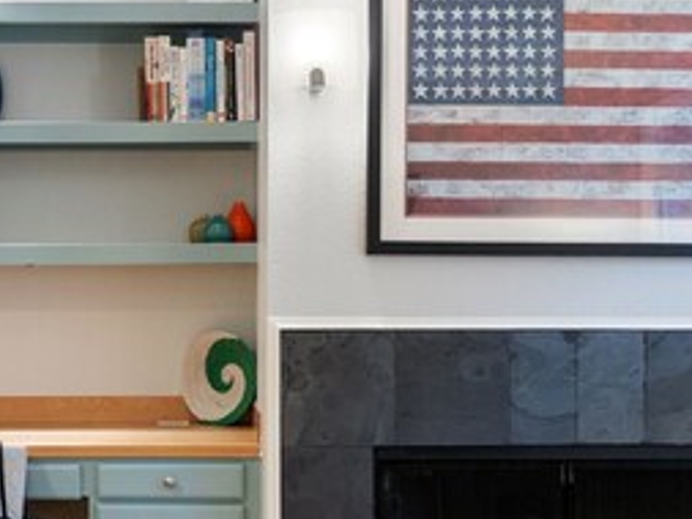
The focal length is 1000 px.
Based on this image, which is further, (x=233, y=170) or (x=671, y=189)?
(x=233, y=170)

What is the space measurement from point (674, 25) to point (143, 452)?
189 centimetres

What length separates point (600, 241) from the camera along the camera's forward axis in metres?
2.85

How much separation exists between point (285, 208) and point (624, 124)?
0.95 metres

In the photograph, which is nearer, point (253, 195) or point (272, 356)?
point (272, 356)

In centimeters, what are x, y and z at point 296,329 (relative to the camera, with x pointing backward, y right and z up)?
(-273, -14, -19)

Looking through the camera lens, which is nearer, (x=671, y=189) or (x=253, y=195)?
(x=671, y=189)

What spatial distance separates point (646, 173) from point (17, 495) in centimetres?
193

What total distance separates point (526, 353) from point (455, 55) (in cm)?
84

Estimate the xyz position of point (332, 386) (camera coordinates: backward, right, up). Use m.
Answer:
(-2.73, -0.04, -0.35)

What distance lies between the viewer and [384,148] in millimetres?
2792

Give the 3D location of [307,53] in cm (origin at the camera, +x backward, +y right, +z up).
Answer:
(-275, -11, 56)

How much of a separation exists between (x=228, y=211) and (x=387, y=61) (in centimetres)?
82

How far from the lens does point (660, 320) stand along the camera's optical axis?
2.88 meters

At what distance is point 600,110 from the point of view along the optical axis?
288 cm

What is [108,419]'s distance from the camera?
10.9ft

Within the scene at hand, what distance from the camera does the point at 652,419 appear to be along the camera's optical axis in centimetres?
284

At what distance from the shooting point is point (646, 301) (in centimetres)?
288

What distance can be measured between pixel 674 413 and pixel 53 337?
1949 mm

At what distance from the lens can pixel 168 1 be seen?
132 inches

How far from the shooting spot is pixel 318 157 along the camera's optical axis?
9.14ft
